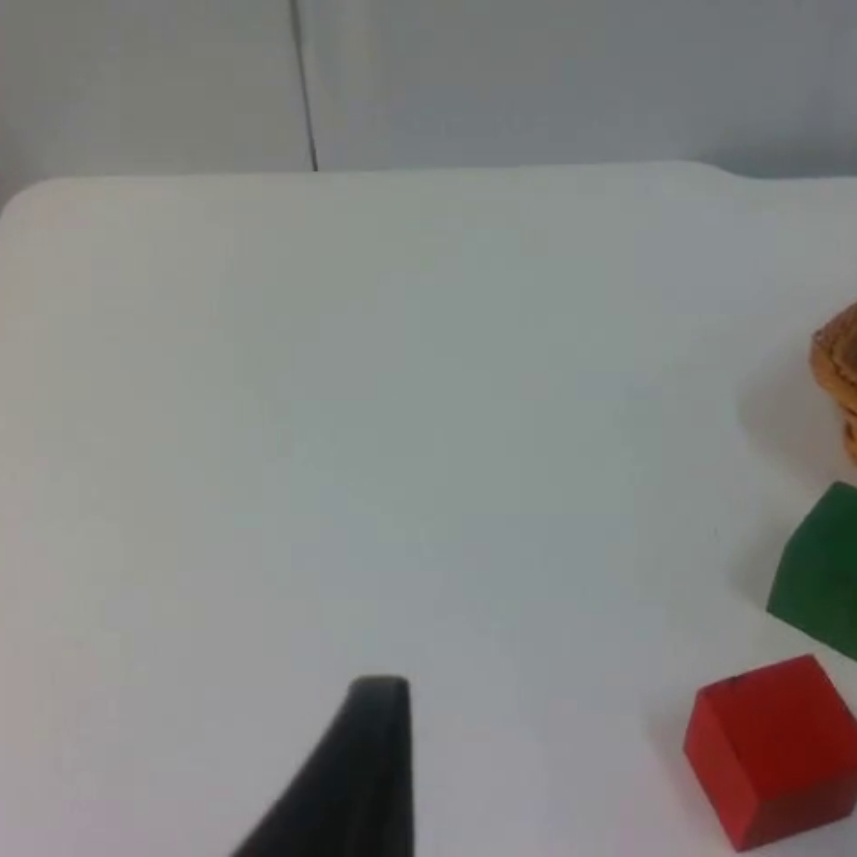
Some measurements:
Would the red cube at column 781, row 754 go between two walls 2.7 cm apart?
[1] Yes [2] No
[2] No
From the camera, how far is the green cube at column 856, row 554?
[1] 21.5 cm [2] 46.5 cm
[2] 46.5 cm
What is the distance between the camera and the red cube at column 781, row 754?
[1] 20.2 cm [2] 40.2 cm
[2] 40.2 cm
